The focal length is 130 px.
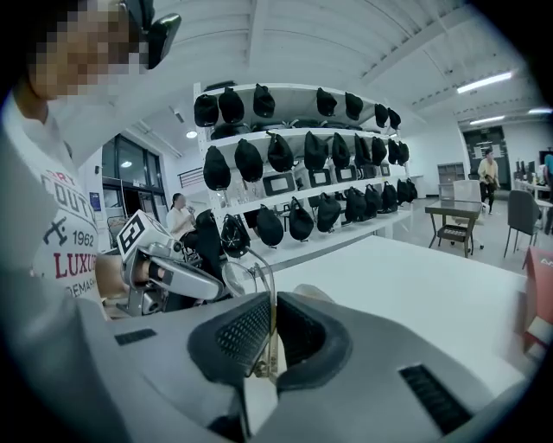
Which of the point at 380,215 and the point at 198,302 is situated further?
the point at 380,215

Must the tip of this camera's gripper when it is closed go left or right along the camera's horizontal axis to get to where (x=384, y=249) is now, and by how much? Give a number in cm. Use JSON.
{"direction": "right", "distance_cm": 38.5}

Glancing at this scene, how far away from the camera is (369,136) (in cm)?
86.5

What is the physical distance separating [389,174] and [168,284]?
1.973m

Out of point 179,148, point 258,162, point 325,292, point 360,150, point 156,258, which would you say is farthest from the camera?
point 179,148

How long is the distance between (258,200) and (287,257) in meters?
0.404

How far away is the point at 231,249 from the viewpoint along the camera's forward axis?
698 millimetres

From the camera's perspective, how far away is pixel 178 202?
5.275ft

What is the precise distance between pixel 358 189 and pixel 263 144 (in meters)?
0.765

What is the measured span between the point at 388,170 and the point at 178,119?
5.786m

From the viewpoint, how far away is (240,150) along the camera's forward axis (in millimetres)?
618

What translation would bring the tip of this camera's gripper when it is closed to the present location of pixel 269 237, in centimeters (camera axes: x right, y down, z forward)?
(-3.6, 2.2, 62.5)

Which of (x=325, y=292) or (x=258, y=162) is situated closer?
(x=325, y=292)

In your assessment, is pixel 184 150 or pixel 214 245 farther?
pixel 184 150

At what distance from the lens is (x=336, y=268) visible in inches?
14.51

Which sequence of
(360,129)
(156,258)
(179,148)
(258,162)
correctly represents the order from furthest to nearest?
(179,148) → (360,129) → (258,162) → (156,258)

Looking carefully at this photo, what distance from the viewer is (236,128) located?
0.799 meters

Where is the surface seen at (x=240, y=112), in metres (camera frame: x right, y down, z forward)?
(-0.223, -0.696, 0.647)

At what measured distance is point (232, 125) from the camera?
31.00 inches

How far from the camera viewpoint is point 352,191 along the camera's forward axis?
32.97 inches

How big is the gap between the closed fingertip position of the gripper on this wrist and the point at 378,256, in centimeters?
42.1

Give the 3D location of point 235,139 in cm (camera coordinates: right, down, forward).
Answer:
(-24.2, -49.6, 66.9)

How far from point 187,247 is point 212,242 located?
698mm

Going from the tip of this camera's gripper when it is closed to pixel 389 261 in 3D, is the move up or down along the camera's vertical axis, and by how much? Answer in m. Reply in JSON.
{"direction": "down", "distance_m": 0.059}

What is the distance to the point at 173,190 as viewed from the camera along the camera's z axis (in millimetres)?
4728

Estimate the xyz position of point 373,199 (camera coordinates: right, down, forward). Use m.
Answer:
(0.728, -0.187, 0.839)

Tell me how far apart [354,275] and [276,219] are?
47.4 centimetres
